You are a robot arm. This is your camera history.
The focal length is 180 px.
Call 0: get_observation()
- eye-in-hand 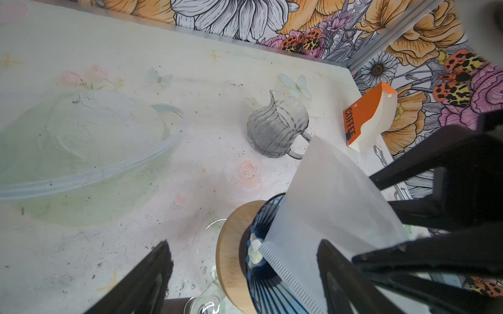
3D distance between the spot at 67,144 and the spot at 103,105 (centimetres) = 7
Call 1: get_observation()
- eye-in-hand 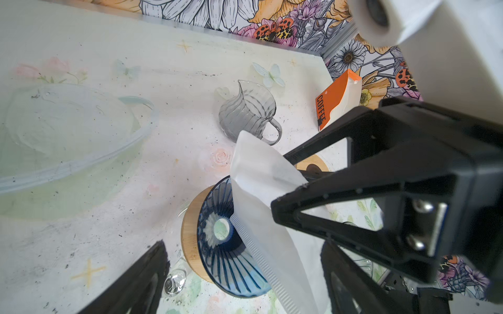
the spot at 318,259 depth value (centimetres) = 12
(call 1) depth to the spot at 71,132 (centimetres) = 27
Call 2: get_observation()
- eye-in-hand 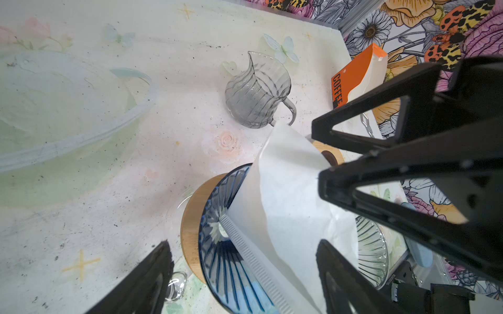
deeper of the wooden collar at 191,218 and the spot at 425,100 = wooden collar at 191,218
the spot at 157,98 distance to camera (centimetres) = 29
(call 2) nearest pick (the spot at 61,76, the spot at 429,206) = spot at 61,76
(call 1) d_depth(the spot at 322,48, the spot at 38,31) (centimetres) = 47
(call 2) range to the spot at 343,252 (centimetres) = 12
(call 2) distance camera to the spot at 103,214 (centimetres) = 22
